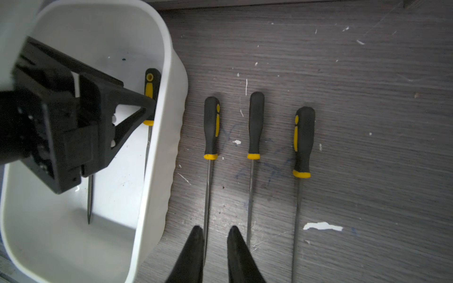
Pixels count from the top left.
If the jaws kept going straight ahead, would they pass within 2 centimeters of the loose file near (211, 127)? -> nope
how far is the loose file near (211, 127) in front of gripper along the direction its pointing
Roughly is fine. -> 3 inches
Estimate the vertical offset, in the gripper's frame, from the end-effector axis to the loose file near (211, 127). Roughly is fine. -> up by 1 inch
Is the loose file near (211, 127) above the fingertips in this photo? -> yep
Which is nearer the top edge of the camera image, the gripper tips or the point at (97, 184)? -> the point at (97, 184)
